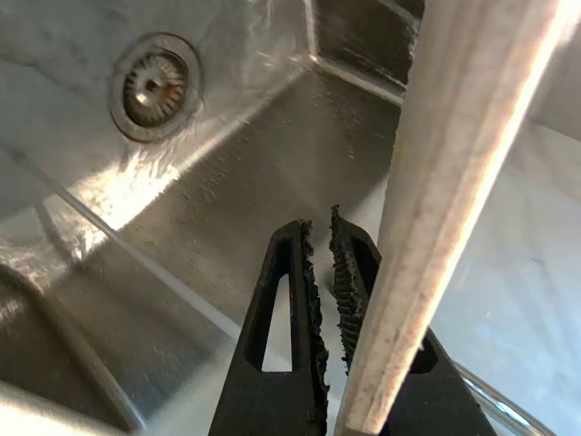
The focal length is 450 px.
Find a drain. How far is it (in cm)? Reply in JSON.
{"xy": [156, 77], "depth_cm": 46.5}
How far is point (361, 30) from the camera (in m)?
0.542
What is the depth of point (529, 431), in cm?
39.3
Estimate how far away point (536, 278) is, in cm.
53.8
